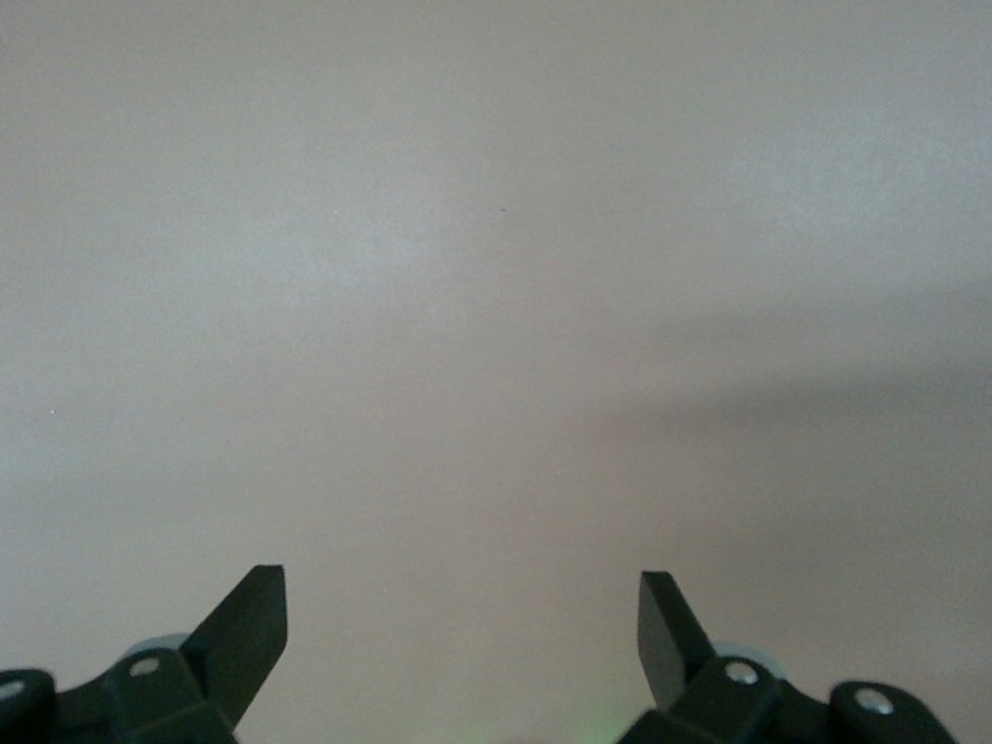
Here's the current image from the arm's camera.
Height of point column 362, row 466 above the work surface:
0.000 m
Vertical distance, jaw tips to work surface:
0.448 m
